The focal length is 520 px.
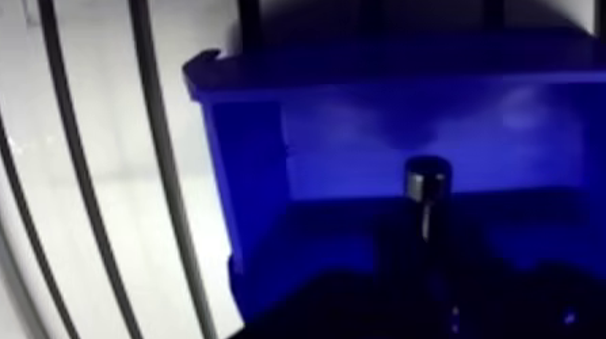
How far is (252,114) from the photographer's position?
20.7cm

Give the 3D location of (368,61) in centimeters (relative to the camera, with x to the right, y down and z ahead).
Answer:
(2.0, -3.4, 15.9)

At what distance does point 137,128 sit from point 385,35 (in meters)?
0.12

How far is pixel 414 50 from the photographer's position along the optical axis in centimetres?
17.0

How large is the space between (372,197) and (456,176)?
39 mm

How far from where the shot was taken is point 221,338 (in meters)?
0.29

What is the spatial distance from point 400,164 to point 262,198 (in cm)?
6.2

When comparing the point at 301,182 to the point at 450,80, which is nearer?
the point at 450,80

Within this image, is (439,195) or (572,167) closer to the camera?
(439,195)

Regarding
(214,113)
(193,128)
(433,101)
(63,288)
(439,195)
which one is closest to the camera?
(439,195)

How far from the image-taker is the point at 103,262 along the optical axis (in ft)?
0.90

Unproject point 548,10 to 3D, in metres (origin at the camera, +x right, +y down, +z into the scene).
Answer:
(0.101, -0.067, 0.192)

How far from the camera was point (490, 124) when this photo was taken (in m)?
0.21

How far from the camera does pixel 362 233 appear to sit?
229mm

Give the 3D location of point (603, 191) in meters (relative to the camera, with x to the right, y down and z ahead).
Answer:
(0.124, 0.009, 0.189)

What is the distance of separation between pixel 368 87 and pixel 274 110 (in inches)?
3.29

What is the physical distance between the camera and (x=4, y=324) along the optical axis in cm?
30.1

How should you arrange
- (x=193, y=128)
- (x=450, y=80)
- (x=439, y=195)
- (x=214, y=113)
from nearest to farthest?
(x=450, y=80) < (x=439, y=195) < (x=214, y=113) < (x=193, y=128)

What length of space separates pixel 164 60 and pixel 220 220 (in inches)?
3.22

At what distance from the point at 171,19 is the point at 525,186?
175 millimetres

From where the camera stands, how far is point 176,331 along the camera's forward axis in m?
0.29

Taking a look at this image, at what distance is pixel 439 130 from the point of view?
219 mm
